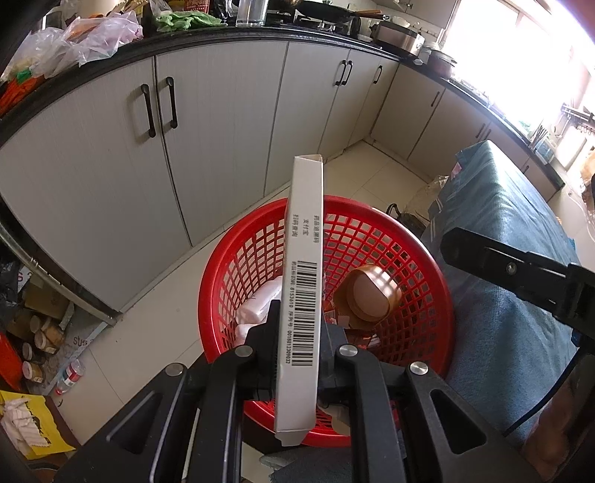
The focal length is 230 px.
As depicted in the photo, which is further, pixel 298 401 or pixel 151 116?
pixel 151 116

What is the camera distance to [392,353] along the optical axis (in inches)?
8.49

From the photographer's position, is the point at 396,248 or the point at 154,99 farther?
the point at 154,99

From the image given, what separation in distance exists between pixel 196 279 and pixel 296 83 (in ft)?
2.59

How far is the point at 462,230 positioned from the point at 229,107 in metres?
0.61

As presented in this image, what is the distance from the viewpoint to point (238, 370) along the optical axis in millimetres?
68

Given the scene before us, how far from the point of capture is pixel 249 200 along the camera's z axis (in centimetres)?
93.5

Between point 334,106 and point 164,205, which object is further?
point 334,106

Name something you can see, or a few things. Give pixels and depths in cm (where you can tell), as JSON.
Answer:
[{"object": "flat white cardboard carton", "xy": [302, 297], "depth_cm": 7.5}, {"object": "red plastic mesh basket", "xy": [420, 260]}, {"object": "glossy brown tape roll", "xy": [366, 297], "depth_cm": 22.2}, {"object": "tiled floor", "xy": [149, 327], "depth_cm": 66.5}]

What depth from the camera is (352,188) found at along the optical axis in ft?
4.11

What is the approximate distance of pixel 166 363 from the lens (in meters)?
0.62

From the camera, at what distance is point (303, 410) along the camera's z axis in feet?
0.20

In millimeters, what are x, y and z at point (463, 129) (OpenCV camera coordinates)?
(1109, -781, 1059)

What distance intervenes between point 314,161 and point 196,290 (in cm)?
80.5

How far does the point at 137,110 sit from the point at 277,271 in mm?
424

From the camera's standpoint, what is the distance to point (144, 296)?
71.6cm

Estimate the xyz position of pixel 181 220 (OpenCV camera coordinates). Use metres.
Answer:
(-0.366, -0.087, 0.661)

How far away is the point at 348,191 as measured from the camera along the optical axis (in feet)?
4.05
